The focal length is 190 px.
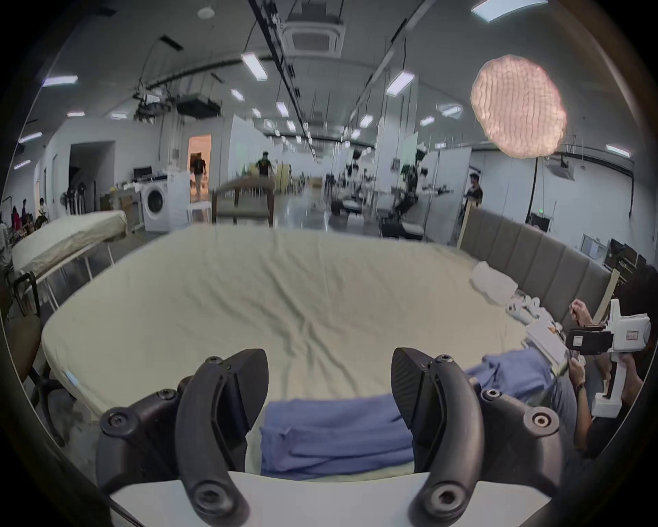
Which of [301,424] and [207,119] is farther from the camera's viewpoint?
[207,119]

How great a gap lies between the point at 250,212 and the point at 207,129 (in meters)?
7.02

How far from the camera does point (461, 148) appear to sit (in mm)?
2350

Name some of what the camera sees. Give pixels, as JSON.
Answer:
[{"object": "blue short-sleeved shirt", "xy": [331, 437]}]

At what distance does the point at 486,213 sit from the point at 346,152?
24.098 feet

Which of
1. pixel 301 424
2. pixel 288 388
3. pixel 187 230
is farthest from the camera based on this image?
pixel 187 230

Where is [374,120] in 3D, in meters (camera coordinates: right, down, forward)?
(1.698, -5.414, 5.951)

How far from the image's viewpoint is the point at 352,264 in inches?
30.74

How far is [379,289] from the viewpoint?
2.042 ft

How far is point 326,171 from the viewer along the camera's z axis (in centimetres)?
714.1

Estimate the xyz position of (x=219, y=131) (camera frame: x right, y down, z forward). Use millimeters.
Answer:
(-4062, -4873, 5336)

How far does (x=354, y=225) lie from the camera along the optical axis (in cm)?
371.3

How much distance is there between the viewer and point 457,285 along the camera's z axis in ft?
2.38

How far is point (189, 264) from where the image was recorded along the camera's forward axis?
59.8 cm

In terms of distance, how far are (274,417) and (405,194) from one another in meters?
3.13

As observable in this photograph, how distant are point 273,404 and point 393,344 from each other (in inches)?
11.24

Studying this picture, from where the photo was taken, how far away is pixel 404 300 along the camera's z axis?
0.58 m

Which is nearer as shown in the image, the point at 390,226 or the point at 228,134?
the point at 390,226
